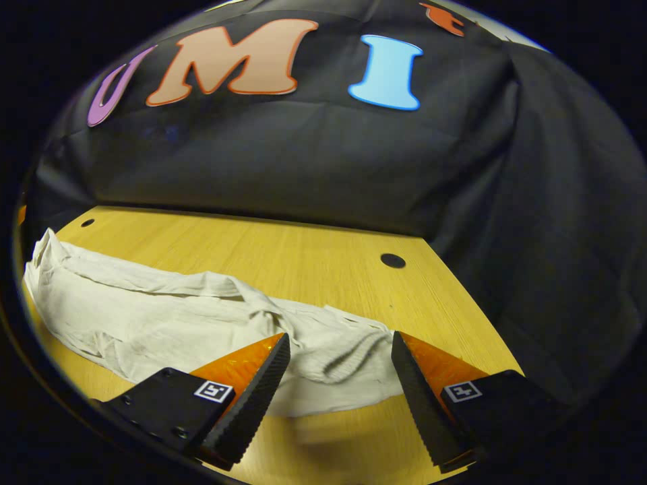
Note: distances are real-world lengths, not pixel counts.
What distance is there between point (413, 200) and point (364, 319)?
0.387 metres

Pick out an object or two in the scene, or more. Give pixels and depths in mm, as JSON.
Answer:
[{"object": "table", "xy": [286, 249], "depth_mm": 399}, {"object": "trousers", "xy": [178, 316], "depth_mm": 186}]

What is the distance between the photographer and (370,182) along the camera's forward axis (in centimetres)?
46.9

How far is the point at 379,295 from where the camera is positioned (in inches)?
12.15

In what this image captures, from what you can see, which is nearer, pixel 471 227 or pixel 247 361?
pixel 247 361

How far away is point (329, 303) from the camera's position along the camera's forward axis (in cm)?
27.9

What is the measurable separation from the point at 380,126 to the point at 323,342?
465 mm

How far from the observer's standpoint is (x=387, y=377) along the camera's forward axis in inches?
6.33

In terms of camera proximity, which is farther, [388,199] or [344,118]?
[388,199]

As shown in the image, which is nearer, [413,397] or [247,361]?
[413,397]

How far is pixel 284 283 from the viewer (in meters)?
0.306

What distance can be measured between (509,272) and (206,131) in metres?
0.882

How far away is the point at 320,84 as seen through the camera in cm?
34.6

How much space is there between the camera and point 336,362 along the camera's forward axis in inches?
6.57

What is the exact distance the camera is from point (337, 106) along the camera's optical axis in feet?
1.232

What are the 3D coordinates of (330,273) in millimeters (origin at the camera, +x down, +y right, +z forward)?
(57, 11, 349)

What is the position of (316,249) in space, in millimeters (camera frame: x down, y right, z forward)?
(16, -14, 419)

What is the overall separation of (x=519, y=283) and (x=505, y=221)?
216 mm
